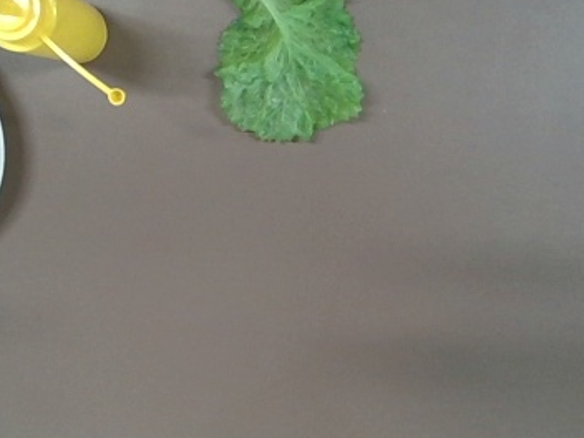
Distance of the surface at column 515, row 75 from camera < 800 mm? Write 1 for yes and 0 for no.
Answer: 1
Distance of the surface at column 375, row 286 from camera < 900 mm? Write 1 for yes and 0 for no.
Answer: 1
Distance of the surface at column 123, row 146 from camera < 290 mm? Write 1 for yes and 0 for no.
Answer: 0
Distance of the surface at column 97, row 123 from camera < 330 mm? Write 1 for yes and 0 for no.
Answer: 0
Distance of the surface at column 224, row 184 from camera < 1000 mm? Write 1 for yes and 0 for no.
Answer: 1
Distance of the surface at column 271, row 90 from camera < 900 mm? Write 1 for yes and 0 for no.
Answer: 1
